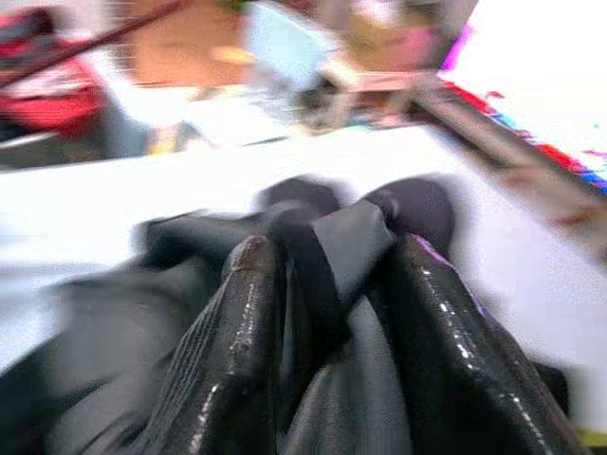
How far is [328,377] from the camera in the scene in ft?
0.28

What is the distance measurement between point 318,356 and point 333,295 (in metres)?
0.01

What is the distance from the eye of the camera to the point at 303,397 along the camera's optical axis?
0.278 feet

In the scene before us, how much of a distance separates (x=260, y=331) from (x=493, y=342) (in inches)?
1.50

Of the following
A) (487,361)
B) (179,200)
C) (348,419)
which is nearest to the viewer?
(487,361)

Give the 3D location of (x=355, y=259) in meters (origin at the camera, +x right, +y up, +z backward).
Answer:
(0.012, -0.008, -0.091)

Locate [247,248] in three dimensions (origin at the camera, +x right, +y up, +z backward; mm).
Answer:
(-13, -5, -86)

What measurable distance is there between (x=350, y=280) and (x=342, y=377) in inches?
0.85

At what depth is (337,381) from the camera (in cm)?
8.4

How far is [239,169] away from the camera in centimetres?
41.8

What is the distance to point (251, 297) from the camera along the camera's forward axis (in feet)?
0.23

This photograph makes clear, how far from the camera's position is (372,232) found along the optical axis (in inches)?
3.69

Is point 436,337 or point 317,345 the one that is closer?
point 436,337

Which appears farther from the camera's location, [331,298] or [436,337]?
[331,298]

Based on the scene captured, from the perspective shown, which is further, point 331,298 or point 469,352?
point 331,298

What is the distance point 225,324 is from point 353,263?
37 mm

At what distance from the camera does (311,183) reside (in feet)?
0.51

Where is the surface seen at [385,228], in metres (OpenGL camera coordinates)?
(0.020, -0.001, -0.095)

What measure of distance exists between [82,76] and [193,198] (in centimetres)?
89.2

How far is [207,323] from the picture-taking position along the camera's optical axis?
0.218ft

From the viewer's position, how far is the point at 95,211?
31.1 centimetres

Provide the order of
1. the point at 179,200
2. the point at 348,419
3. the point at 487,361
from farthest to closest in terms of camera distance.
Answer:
the point at 179,200 > the point at 348,419 > the point at 487,361
